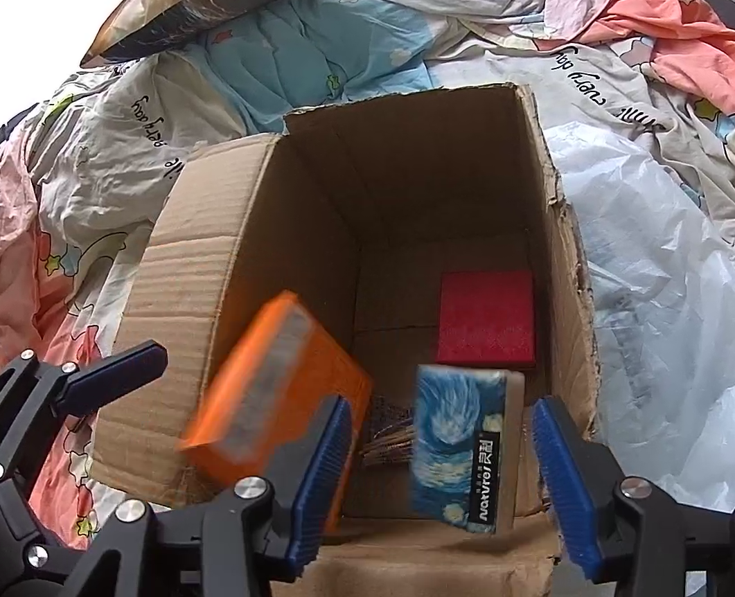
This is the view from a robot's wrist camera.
In this image, the depth of the spot at column 233, row 419 is roughly 185 mm.
Looking through the camera, the spot at column 258, row 14 is about 512 mm away.
The Euclidean distance from the spot at column 591, row 269 to the spot at column 630, row 430 measures 126 mm.
Looking through the camera, the spot at column 406, row 397 is about 317 mm away.
